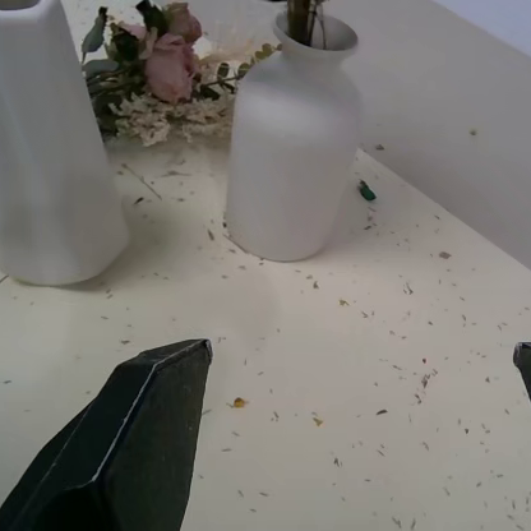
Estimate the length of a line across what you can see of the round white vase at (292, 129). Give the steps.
Actual size ≈ 7.5 cm
Edge pixels: (233, 125), (360, 135)
Size in pixels = sqrt((360 - 233)^2 + (135 - 125)^2) = 127 px
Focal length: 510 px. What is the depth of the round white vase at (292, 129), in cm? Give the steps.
Depth = focal length * actual size / size in pixels = 510 * 7.5 / 127 = 30.1 cm
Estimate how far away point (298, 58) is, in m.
0.262
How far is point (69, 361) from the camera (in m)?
0.265
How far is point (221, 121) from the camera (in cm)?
40.4
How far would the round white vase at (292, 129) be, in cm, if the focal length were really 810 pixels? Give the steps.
Depth = focal length * actual size / size in pixels = 810 * 7.5 / 127 = 47.8 cm
